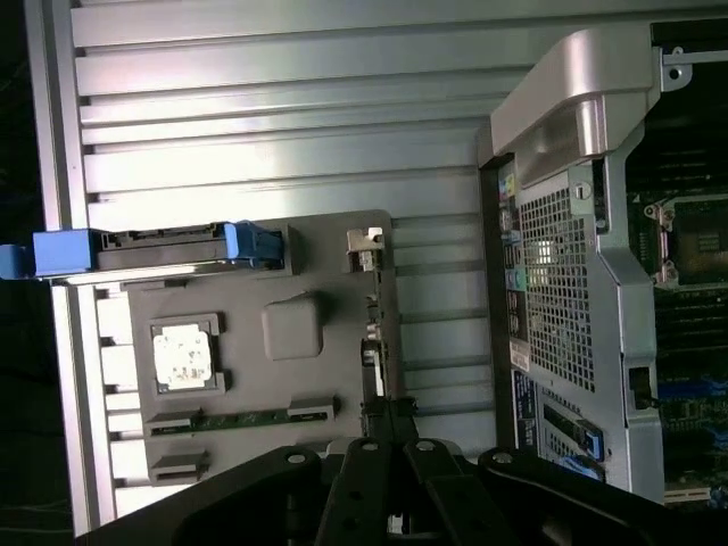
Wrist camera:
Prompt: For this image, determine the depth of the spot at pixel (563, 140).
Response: 23.9 cm

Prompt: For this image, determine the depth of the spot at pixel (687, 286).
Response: 35.7 cm

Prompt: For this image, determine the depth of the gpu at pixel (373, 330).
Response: 29.7 cm

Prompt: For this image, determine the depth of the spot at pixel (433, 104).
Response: 36.8 cm

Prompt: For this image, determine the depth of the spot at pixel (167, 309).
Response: 36.4 cm

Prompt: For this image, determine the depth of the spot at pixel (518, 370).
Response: 34.5 cm

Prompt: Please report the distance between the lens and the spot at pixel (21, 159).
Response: 122.5 cm

